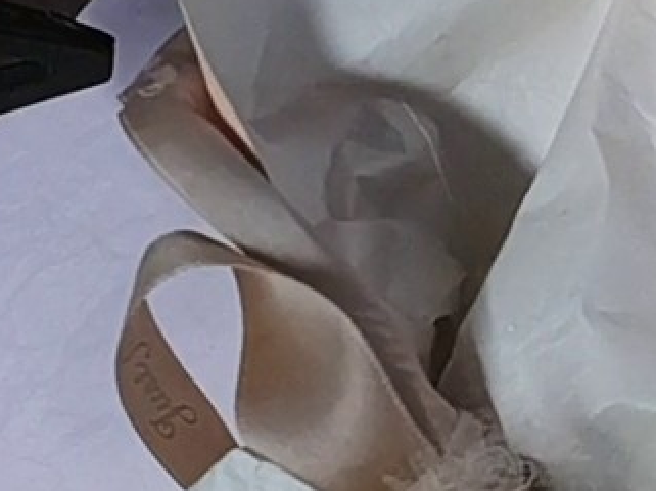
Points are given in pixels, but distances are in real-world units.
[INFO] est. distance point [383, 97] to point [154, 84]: 0.052 metres
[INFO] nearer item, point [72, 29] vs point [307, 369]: point [307, 369]
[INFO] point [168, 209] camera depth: 0.213 metres
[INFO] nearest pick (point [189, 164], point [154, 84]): point [189, 164]
